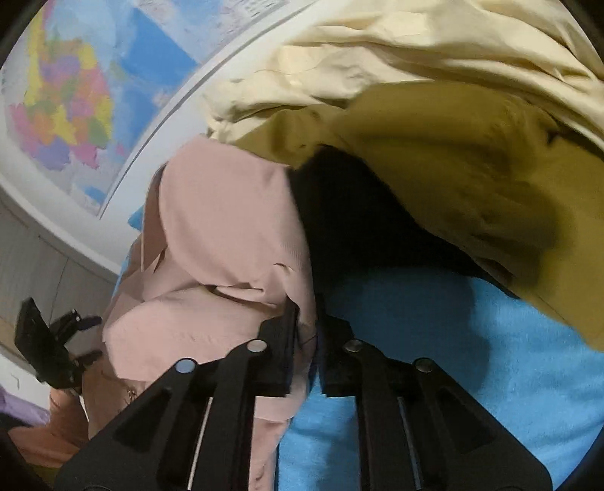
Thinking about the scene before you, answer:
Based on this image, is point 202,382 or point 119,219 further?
point 119,219

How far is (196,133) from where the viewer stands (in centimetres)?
28.9

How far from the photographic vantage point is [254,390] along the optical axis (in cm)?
6.0

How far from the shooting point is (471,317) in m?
0.095

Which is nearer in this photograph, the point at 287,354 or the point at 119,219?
the point at 287,354

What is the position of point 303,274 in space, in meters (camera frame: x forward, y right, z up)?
(0.105, 0.001, -0.013)

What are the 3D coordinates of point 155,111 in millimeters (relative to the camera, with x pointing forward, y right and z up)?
(254, -219, 201)

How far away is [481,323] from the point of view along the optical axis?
9.0cm

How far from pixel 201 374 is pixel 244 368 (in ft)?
0.052

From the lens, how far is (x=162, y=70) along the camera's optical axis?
192 millimetres

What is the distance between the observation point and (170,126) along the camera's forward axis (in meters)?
0.279

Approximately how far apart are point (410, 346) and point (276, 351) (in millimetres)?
78

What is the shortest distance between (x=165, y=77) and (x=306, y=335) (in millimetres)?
331

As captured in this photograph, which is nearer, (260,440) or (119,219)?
(260,440)

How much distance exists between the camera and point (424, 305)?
0.112 m

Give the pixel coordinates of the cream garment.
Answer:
[433,49]

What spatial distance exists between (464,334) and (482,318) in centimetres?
1.3

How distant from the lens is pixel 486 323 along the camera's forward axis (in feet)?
0.288
